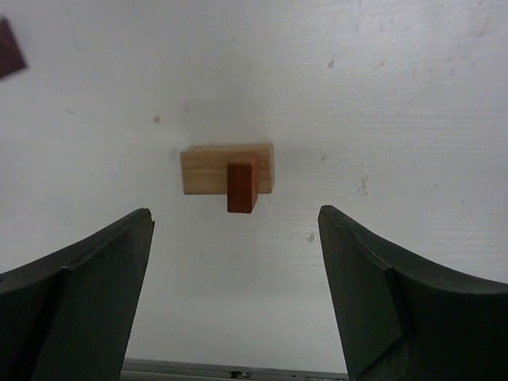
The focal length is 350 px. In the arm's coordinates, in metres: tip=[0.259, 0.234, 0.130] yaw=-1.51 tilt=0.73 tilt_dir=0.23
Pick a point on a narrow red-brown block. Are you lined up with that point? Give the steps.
Narrow red-brown block: pixel (241, 185)
Spot straight below the gripper: (252, 189)
Offset right in the image ≈ -0.006 m
Offset up in the image ≈ 0.002 m
Image right, in the arm's axes = (cos(yaw), sin(yaw)) = (cos(-1.51), sin(-1.51)) = (0.061, -0.998)
Image up, in the arm's axes = (-sin(yaw), cos(yaw)) = (0.998, 0.061)
Move = offset right * image right + offset up * image up = -0.006 * (0.061, -0.998) + 0.002 * (0.998, 0.061) = (0.002, 0.006) m
New position = tip + move = (0.259, 0.234) + (0.002, 0.006) = (0.261, 0.240) m
Length of the move = sqrt(0.002^2 + 0.006^2) = 0.006 m
Lined up (within 0.02 m)? 0.006 < 0.02, so yes
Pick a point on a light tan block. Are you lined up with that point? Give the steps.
Light tan block: pixel (210, 170)
Spot straight below the gripper: (252, 189)
Offset right in the image ≈ -0.031 m
Offset up in the image ≈ 0.006 m
Image right, in the arm's axes = (cos(yaw), sin(yaw)) = (cos(-1.51), sin(-1.51)) = (0.061, -0.998)
Image up, in the arm's axes = (-sin(yaw), cos(yaw)) = (0.998, 0.061)
Move = offset right * image right + offset up * image up = -0.031 * (0.061, -0.998) + 0.006 * (0.998, 0.061) = (0.004, 0.031) m
New position = tip + move = (0.259, 0.234) + (0.004, 0.031) = (0.263, 0.265) m
Length of the move = sqrt(0.004^2 + 0.031^2) = 0.031 m
Lined up (within 0.02 m)? 0.031 >= 0.02, so no
